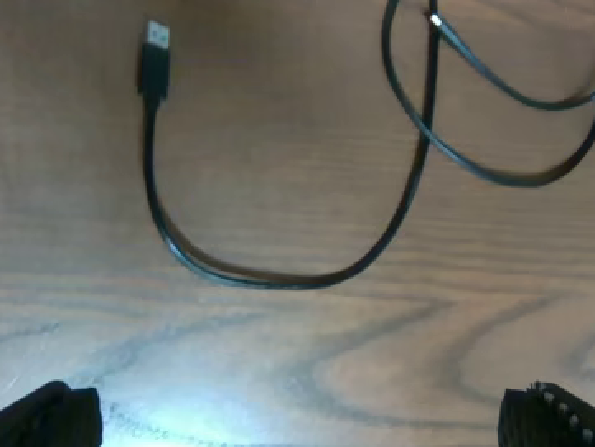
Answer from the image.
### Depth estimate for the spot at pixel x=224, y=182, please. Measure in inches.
It's roughly 11.5 in from the lens.

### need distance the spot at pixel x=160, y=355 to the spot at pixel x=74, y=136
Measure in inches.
Straight line: 4.7 in.

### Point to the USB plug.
x=155, y=61

